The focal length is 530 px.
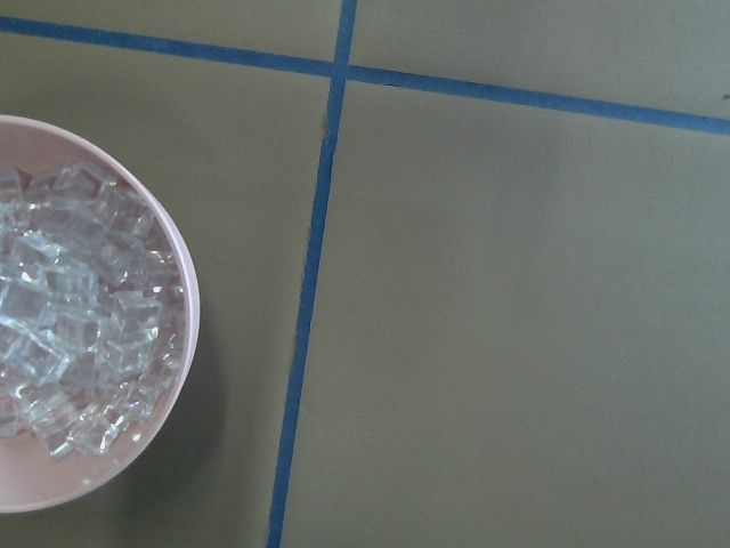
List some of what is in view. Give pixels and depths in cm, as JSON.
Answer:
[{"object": "ice", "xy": [69, 343], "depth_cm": 30.8}]

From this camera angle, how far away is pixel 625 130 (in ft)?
1.169

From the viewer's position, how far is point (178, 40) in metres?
0.354

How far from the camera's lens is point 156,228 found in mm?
300

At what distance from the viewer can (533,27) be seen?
353 millimetres

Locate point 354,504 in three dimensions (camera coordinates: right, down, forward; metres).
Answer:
(-0.009, 0.162, 0.368)

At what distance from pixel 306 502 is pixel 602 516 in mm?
208

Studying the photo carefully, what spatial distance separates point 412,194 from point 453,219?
3.3cm

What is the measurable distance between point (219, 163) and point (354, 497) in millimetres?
248

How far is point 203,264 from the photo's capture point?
0.362 m

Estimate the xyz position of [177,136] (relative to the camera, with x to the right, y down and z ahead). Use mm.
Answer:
(-128, -92, 357)

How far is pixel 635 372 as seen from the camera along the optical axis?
1.195ft

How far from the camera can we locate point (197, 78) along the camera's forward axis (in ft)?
1.164

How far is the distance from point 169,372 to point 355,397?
125 mm

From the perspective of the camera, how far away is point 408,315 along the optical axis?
363 mm
